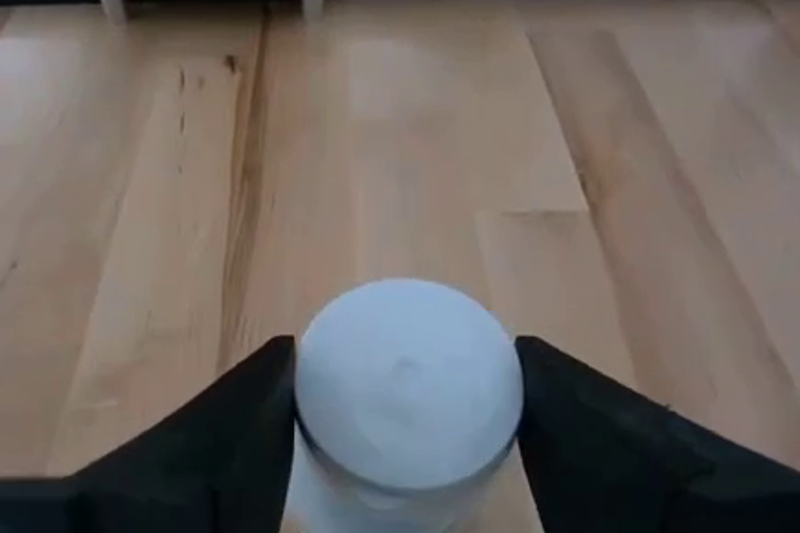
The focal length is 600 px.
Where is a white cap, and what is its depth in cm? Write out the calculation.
Pixel: (409, 364)
Endpoints: (409, 280), (409, 487)
Span in the image = 487 - 280 = 207 px
True span ≈ 3.6 cm
Distance from the camera = focal length · true span / span in the image = 600 · 3.6 / 207 = 10.4 cm
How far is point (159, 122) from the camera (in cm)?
27.3
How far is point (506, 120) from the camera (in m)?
0.276
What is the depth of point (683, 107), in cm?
28.2
